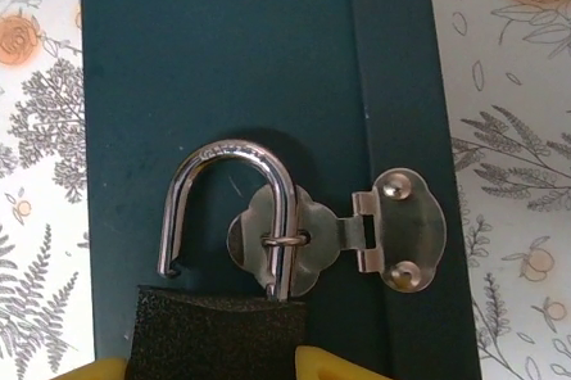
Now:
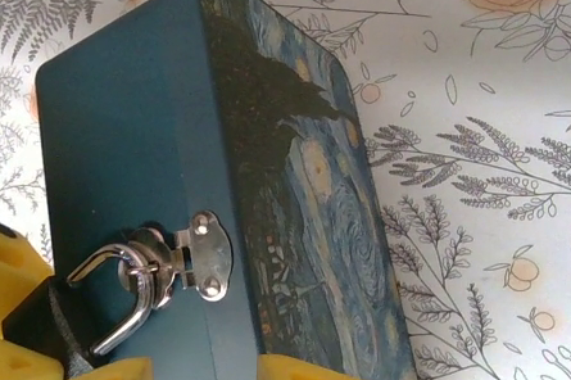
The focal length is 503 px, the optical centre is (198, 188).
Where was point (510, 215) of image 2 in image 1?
[529, 206]
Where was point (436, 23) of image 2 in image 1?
[467, 7]
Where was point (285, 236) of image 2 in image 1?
moved
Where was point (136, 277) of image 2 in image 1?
moved
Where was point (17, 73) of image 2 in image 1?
out of view
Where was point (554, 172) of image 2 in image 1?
out of view
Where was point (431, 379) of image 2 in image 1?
hidden
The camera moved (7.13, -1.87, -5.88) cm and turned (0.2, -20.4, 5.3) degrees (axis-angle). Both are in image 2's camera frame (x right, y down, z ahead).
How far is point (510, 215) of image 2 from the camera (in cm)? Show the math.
In image 1: (529, 206)
Lens distortion: small
With the camera's turn undone = (529, 206) rotated by (-0.2, 20.4, -5.3) degrees = (884, 162)
Shift in x = 884 − 510 = 374 px
Pixels from centre = 884 − 198 = 686 px
Depth = (focal length × move right − pixels from centre × move ahead) / shift = (503 × 7.13 − 686 × (-5.88)) / 374 = (3586.39 − (-4033.68)) / 374 = 7620.07 / 374 = 20.4 cm
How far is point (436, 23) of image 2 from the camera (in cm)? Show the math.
In image 1: (467, 7)
Lens distortion: small
With the camera's turn undone = (467, 7) rotated by (-0.2, 20.4, -5.3) degrees = (739, -90)
Shift in x = 739 − 436 = 303 px
Pixels from centre = 739 − 198 = 541 px
Depth = (focal length × move right − pixels from centre × move ahead) / shift = (503 × 7.13 − 541 × (-5.88)) / 303 = (3586.39 − (-3181.08)) / 303 = 6767.47 / 303 = 22.3 cm
